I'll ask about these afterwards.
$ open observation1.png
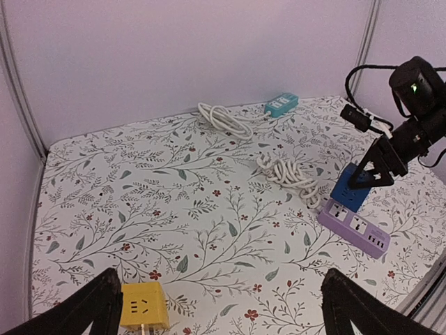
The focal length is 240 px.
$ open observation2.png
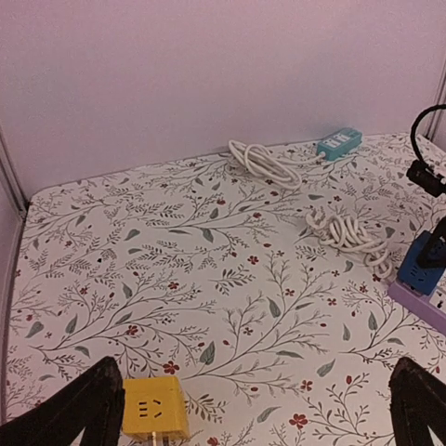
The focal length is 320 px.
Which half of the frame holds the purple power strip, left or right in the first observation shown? Right.
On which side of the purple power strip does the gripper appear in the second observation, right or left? Left.
